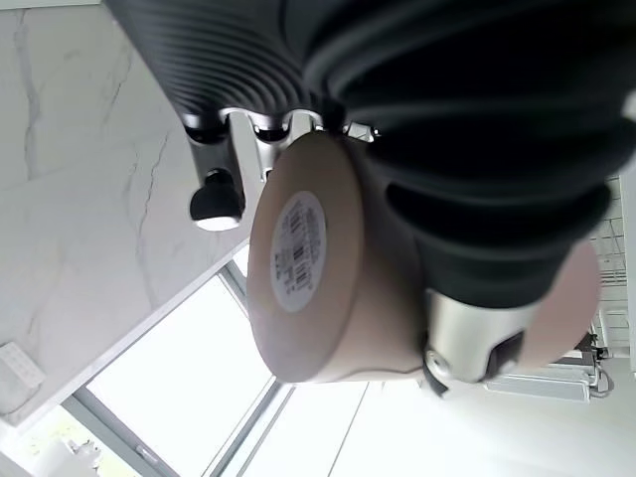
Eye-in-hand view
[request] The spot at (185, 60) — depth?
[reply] ~7.7 centimeters
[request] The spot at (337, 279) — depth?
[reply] ~9.6 centimeters
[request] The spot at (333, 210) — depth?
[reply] ~10.0 centimeters
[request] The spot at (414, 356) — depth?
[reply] ~10.1 centimeters
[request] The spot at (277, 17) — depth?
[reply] ~6.1 centimeters
